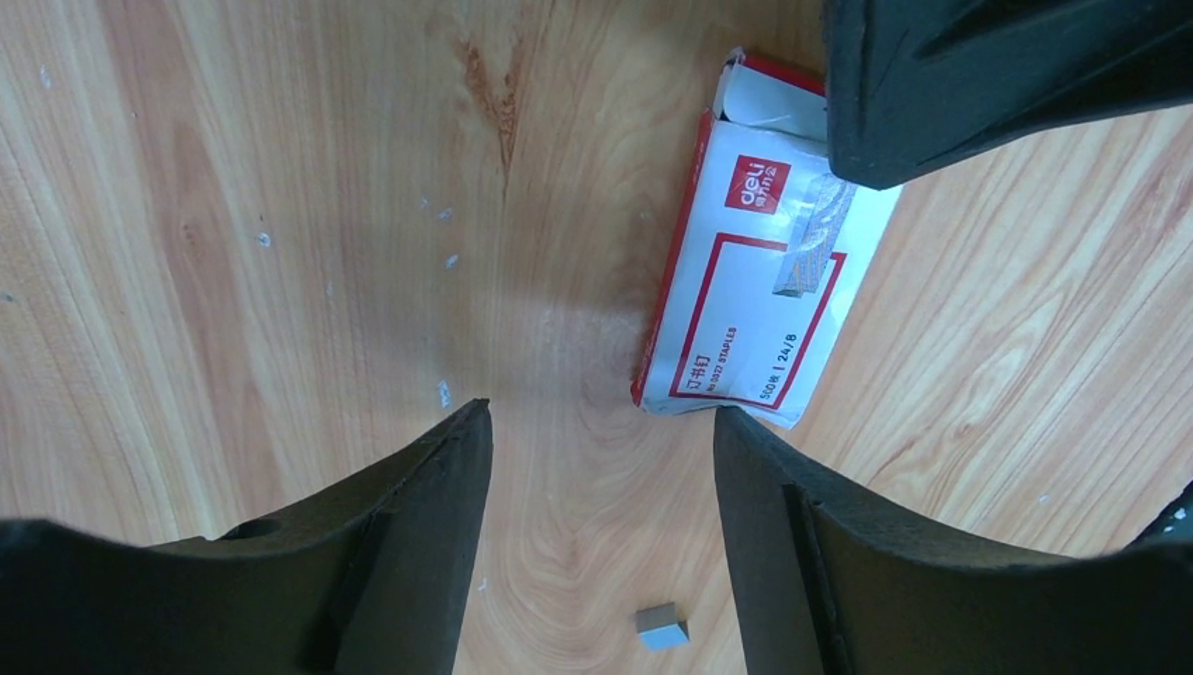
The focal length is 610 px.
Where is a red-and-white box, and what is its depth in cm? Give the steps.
Position in the image: (781, 225)
Opposite edges: (678, 226), (863, 274)
Apparent size = sqrt((863 - 678)**2 + (274 - 226)**2) = 191 px
Physical size ~ 4.0 cm
Depth = focal length * physical size / apparent size = 610 * 4.0 / 191 = 12.8 cm
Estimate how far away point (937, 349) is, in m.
0.147
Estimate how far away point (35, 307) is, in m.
0.140
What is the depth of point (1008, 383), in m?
0.153
